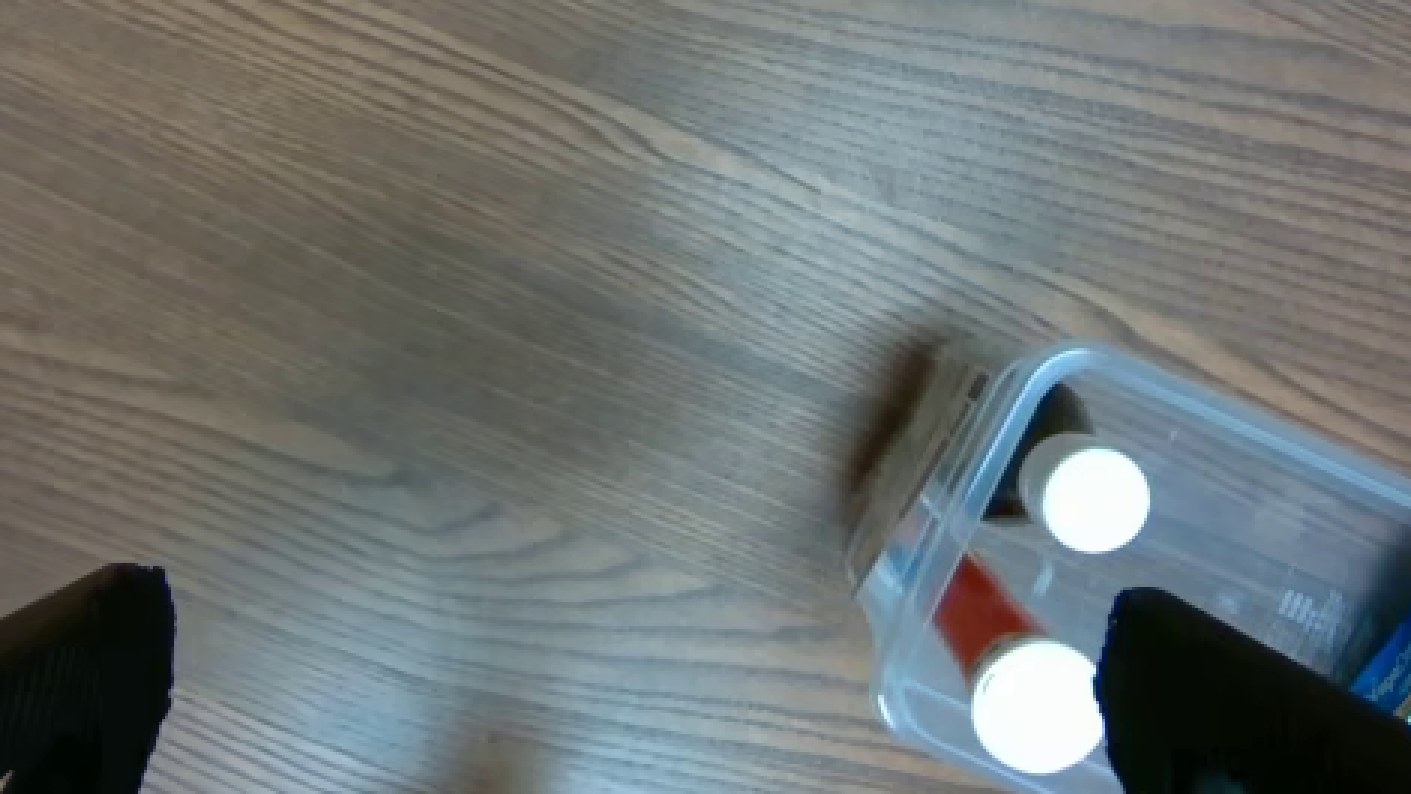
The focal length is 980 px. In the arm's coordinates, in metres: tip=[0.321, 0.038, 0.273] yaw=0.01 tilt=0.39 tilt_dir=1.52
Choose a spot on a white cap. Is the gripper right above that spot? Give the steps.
White cap: at (1085, 483)
Where the gripper would land: (615, 318)
Offset right in the picture ≈ 0.128 m
Offset up in the picture ≈ -0.032 m
Picture right, in the arm's axes = (cos(yaw), sin(yaw)) = (cos(0.01), sin(0.01)) = (1.000, 0.010)
Picture up, in the arm's axes = (-sin(yaw), cos(yaw)) = (-0.010, 1.000)
Move = offset right · picture right + offset up · picture up = 0.128 · (1.000, 0.010) + (-0.032) · (-0.010, 1.000) = (0.128, -0.031) m
Goal = tip + move = (0.321, 0.038) + (0.128, -0.031) = (0.449, 0.007) m
Distance to move = √(0.128² + (-0.031)²) = 0.132 m
Lined up (within 0.02 m)? 0.132 ≥ 0.02, so no
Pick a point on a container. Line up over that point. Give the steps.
Container: at (1298, 540)
Where the gripper would land: (615, 318)
Offset right in the picture ≈ 0.273 m
Offset up in the picture ≈ -0.087 m
Picture right, in the arm's axes = (cos(yaw), sin(yaw)) = (cos(0.01), sin(0.01)) = (1.000, 0.010)
Picture up, in the arm's axes = (-sin(yaw), cos(yaw)) = (-0.010, 1.000)
Move = offset right · picture right + offset up · picture up = 0.273 · (1.000, 0.010) + (-0.087) · (-0.010, 1.000) = (0.274, -0.084) m
Goal = tip + move = (0.321, 0.038) + (0.274, -0.084) = (0.595, -0.046) m
Distance to move = √(0.274² + (-0.084)²) = 0.287 m
Lined up already (within 0.02 m)? 0.287 ≥ 0.02, so no
